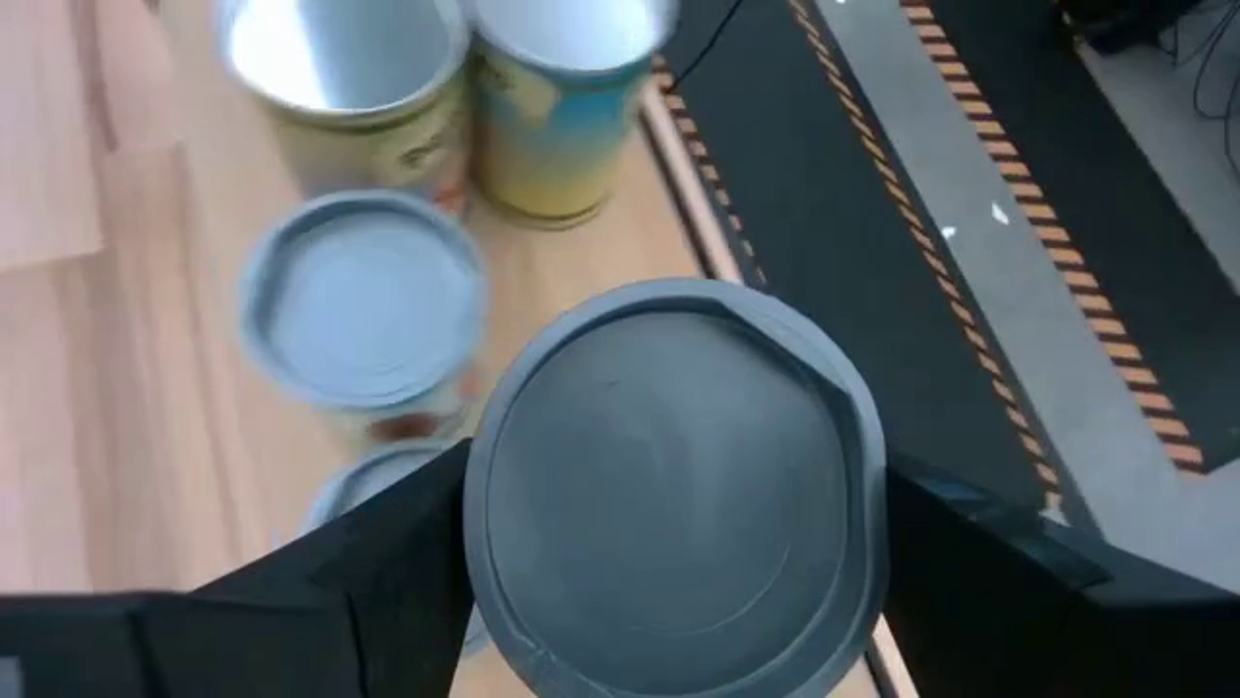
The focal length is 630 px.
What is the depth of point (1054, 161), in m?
1.549
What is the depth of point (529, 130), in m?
0.225
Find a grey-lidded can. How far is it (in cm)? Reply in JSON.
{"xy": [363, 291], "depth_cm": 17.4}
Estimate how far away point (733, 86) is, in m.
1.423
